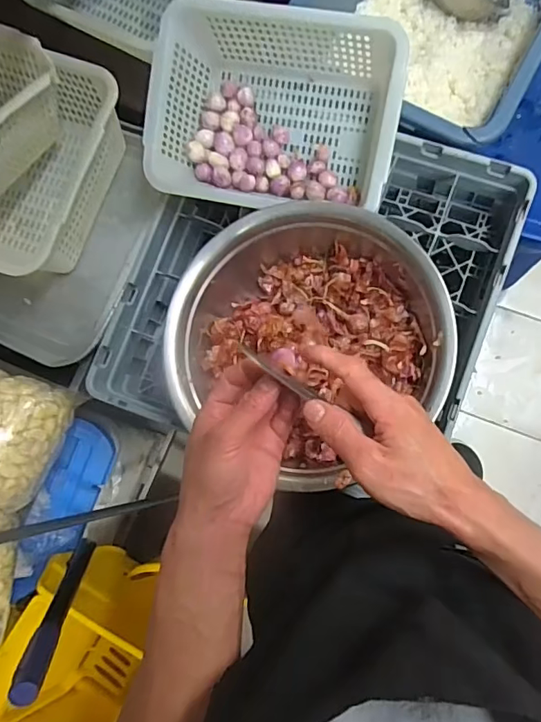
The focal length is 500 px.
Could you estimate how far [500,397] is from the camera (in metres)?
1.260

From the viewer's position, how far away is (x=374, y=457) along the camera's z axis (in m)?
0.318

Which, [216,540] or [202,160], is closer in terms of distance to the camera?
[216,540]

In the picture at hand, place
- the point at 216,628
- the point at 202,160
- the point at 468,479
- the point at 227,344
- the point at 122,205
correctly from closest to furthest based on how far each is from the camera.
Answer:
the point at 468,479
the point at 216,628
the point at 227,344
the point at 202,160
the point at 122,205

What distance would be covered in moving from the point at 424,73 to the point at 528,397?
838 millimetres

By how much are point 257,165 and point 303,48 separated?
6.44 inches

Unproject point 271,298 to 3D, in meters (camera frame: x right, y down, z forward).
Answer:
(0.007, -0.083, 0.675)

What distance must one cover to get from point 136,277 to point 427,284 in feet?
1.347

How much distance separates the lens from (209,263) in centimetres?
62.4

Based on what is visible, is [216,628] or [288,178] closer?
[216,628]

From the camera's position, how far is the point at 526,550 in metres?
0.291

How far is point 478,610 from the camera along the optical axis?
0.297m

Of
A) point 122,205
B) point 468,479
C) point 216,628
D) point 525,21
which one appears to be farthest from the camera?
point 525,21

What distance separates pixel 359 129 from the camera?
0.692 meters

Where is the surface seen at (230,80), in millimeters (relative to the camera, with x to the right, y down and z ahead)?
(-49, -390, 720)

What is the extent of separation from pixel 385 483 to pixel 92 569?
743mm

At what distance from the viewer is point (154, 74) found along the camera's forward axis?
679 mm

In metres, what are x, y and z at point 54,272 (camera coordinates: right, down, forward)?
(-0.302, -0.126, 0.768)

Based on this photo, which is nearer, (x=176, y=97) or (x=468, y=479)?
(x=468, y=479)

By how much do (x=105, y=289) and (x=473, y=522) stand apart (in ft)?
2.097

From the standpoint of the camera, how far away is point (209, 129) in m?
0.737

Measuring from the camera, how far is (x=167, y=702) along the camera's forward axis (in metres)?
0.344

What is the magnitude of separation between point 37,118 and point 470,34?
2.399 feet
